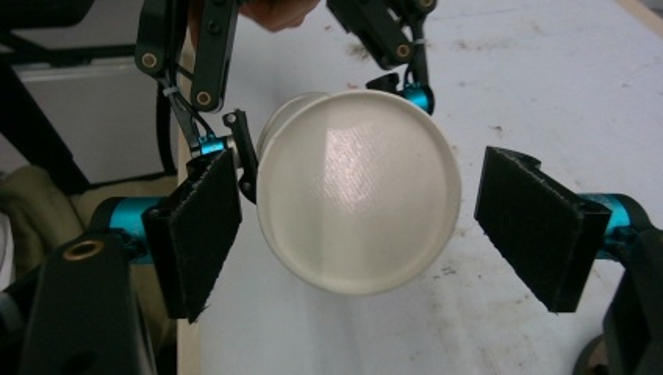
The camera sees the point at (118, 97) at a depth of 116.8 centimetres.
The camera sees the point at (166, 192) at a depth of 37.2 centimetres.
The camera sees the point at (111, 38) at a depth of 131.6 centimetres.
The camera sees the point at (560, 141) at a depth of 29.1 centimetres.
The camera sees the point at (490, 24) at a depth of 38.4 centimetres.
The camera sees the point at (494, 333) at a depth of 20.5 centimetres.
